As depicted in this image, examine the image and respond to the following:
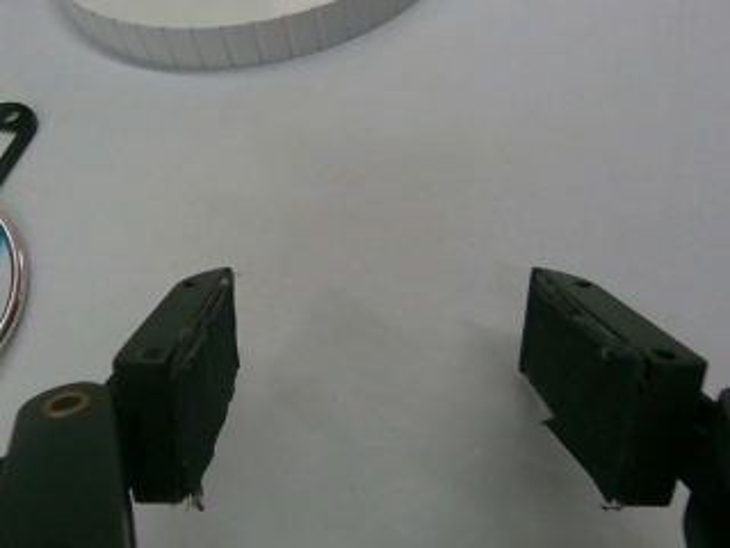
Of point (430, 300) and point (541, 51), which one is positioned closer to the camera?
point (430, 300)

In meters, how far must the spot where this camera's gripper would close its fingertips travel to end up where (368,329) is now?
0.013

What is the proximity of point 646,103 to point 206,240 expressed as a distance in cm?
13.7

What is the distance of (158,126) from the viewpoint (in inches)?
6.23

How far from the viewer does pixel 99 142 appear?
0.157m

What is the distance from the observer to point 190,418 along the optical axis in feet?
0.220

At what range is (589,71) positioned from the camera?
160mm

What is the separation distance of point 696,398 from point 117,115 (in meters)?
0.173

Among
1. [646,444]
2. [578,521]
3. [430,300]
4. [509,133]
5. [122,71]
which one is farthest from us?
[122,71]

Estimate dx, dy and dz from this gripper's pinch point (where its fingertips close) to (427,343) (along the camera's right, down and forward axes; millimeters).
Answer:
(13, 10, 8)

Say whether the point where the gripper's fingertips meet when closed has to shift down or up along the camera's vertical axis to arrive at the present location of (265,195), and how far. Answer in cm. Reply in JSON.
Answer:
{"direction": "up", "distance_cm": 2.9}

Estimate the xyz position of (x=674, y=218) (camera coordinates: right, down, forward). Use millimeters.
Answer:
(81, -15, 135)

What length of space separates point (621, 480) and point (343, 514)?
57 mm

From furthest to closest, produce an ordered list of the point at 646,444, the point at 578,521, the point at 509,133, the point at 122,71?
the point at 122,71 → the point at 509,133 → the point at 578,521 → the point at 646,444

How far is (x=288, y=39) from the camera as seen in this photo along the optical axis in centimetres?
16.5

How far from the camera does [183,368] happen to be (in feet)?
0.214

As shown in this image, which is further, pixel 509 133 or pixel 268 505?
pixel 509 133

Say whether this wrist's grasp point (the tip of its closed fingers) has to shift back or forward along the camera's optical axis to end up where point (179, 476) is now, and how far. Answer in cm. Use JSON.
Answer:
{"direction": "back", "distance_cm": 4.8}

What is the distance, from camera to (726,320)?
12.1 centimetres

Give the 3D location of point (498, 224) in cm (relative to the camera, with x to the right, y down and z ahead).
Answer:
(3.6, -1.3, 13.6)

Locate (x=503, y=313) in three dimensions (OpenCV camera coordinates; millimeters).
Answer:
(34, 10, 124)

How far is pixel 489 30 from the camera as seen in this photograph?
0.562ft

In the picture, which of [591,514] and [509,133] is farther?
[509,133]

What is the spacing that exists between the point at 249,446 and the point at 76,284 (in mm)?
68

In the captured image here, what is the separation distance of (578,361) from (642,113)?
0.354 ft

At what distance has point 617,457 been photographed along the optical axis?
0.229 feet

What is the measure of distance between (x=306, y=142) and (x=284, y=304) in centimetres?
5.5
